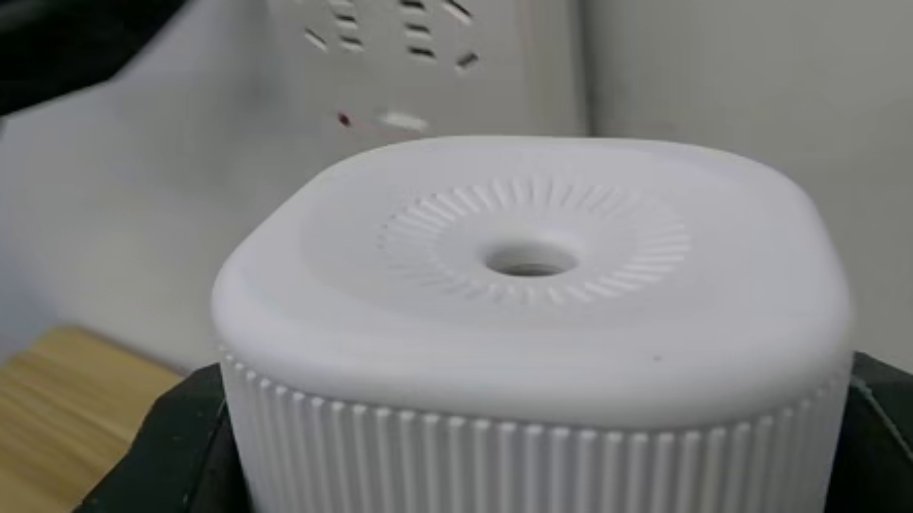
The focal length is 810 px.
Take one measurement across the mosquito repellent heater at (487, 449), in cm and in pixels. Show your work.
Physical size: about 5.0 cm
Opposite edges: (236, 440), (831, 462)
Size in pixels = sqrt((831 - 236)^2 + (462 - 440)^2) = 595 px
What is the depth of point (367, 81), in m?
0.221
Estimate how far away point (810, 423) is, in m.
0.061
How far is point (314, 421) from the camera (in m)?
0.062
